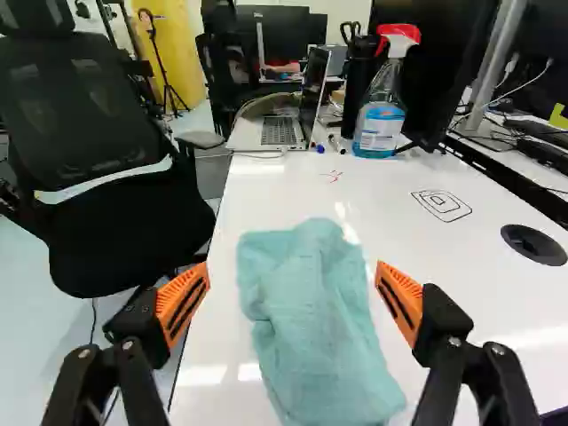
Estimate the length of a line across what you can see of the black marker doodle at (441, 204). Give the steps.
True size ≈ 9.1 cm
Endpoints: (420, 190), (461, 217)
Size in the image = √((461 - 420)² + (217 - 190)²) = 49 px
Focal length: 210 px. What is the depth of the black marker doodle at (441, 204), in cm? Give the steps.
Depth = focal length · true size / size in the image = 210 · 9.1 / 49 = 39.0 cm
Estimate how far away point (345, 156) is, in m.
0.57
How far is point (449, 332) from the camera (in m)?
0.10
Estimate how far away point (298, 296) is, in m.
0.20
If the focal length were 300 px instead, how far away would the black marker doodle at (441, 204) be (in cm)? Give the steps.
Depth = focal length · true size / size in the image = 300 · 9.1 / 49 = 55.7 cm
